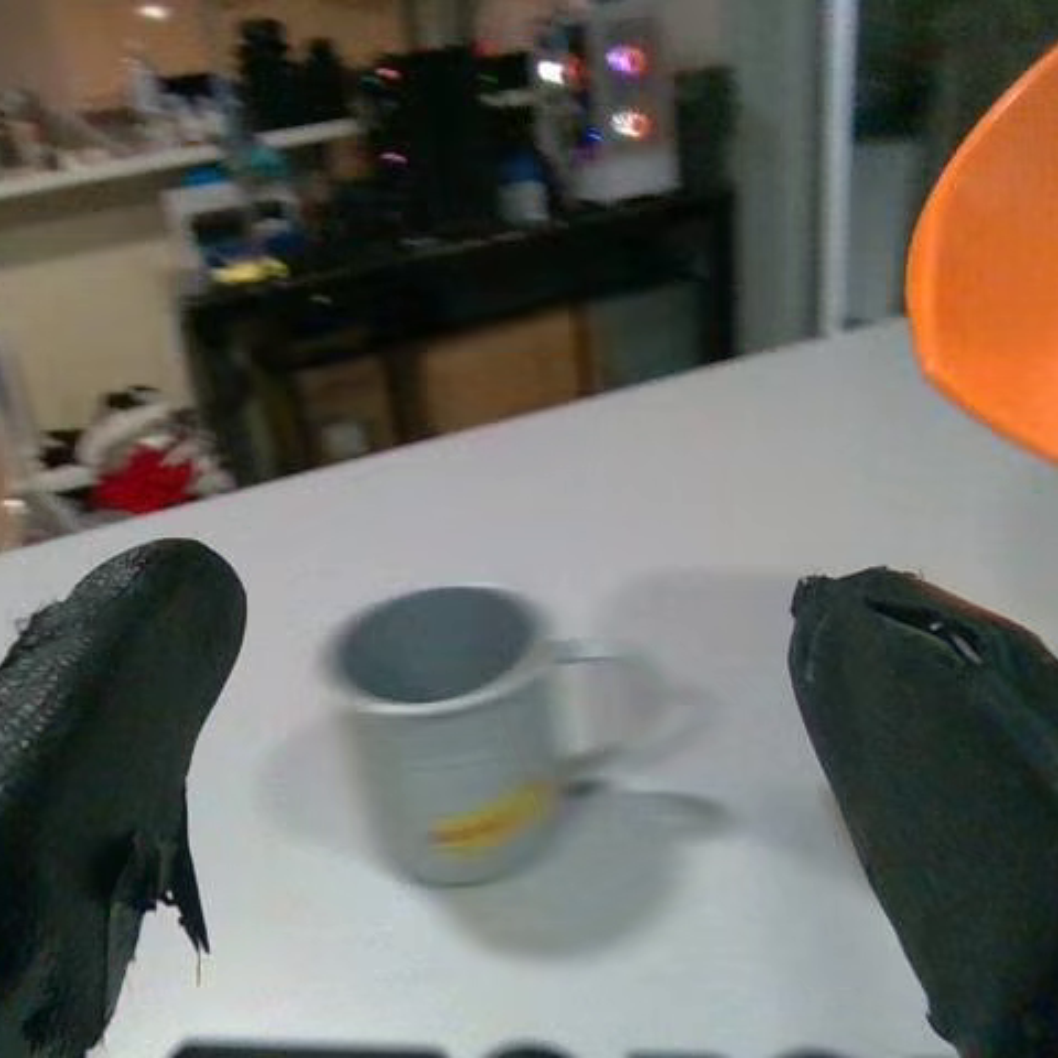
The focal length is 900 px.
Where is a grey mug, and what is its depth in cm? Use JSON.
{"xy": [450, 739], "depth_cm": 27.3}
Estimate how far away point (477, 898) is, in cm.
30.0
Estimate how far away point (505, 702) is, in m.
0.277
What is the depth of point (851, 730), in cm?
8.7
